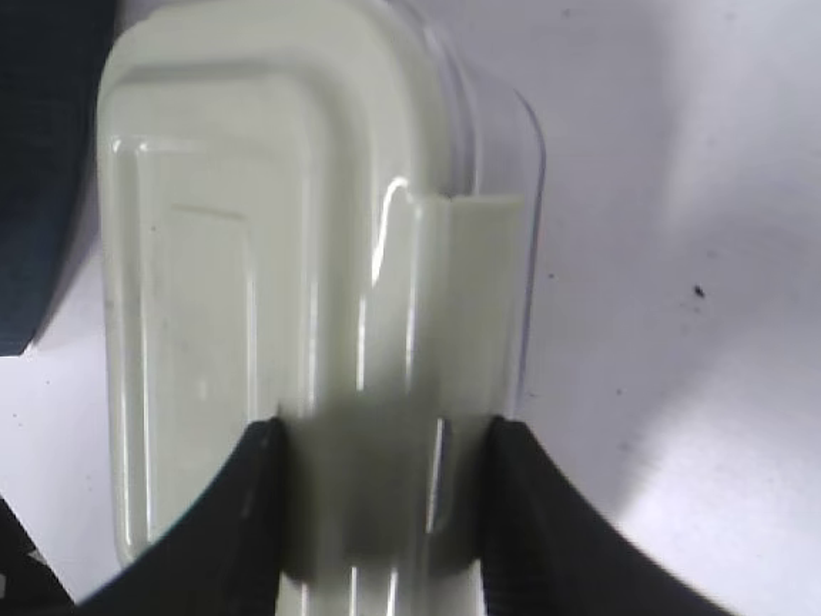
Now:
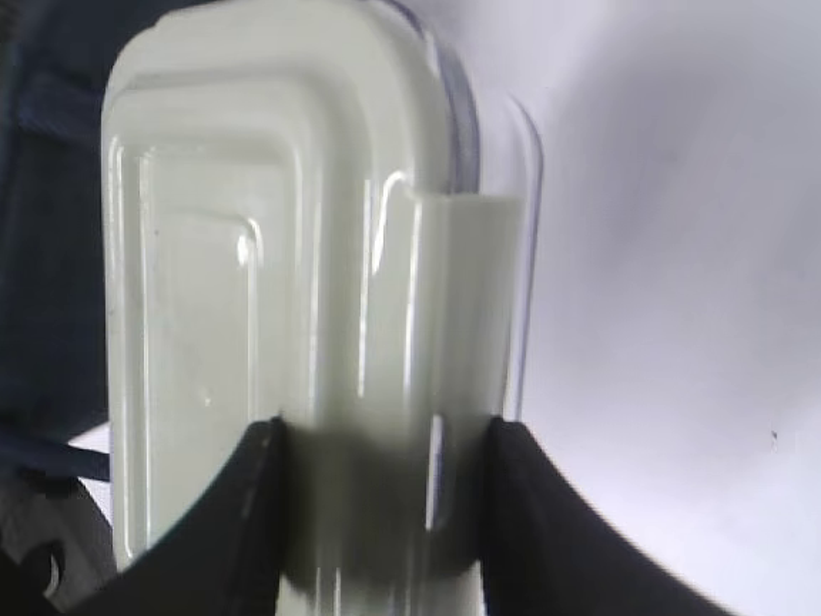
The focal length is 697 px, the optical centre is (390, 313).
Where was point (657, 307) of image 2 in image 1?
[543, 122]
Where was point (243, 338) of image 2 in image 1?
moved
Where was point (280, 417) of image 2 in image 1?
moved
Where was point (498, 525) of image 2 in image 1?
on the gripper
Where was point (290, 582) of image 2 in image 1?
moved
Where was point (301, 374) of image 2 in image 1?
moved
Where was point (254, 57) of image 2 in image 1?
moved
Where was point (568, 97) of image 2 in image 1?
out of view
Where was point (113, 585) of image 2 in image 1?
on the gripper
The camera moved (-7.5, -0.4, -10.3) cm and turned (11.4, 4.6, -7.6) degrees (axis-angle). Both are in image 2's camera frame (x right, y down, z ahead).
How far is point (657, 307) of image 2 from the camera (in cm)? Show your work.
Same point in image 1: (543, 122)
Lens distortion: small
Without the rotation = (543, 122) rotated by (-11.4, -4.6, 7.6) degrees = (495, 284)
Disparity in x = 495 - 657 = -162 px
Pixels from centre = 495 - 390 = 105 px
Depth = (focal length · move right - pixels from centre · move ahead) / disparity = (697 · (-7.5) - 105 · (-10.3)) / (-162) = (-5227.5 - (-1081.5)) / (-162) = -4146 / (-162) = 25.6 cm
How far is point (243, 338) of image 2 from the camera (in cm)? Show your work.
Same point in image 1: it moved, so can't triangulate
Estimated depth ≈ 12.1 cm
